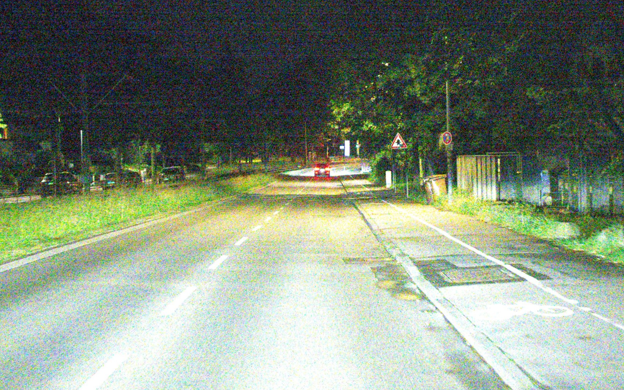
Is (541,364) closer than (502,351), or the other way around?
(541,364)

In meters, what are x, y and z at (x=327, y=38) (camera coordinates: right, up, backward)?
(0.90, 9.24, -73.04)

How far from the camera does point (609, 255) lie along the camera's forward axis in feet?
62.7

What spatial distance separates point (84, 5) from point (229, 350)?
62.3 meters

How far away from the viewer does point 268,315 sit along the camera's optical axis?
510 inches

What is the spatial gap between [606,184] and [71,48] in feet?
134

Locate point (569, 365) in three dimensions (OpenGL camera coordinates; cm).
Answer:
(192, -126, -916)

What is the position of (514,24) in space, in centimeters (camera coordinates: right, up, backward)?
(464, 389, -2812)

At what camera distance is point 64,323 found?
40.0 feet

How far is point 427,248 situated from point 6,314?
10.5m

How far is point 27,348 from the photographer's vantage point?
1044 cm

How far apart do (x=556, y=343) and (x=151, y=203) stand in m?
28.0

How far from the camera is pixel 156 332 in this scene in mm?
11403

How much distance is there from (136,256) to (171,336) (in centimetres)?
962

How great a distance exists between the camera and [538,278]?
51.7 ft

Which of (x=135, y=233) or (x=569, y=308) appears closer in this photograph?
(x=569, y=308)

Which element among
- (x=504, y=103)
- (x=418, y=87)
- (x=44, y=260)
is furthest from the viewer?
(x=504, y=103)

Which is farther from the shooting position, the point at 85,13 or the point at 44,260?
the point at 85,13

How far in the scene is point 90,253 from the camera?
71.3ft

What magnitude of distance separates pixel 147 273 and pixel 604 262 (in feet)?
21.8

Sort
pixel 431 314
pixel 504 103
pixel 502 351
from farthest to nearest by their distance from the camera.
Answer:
pixel 504 103, pixel 431 314, pixel 502 351

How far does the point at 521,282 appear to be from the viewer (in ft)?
51.0

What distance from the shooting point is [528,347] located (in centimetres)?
1015
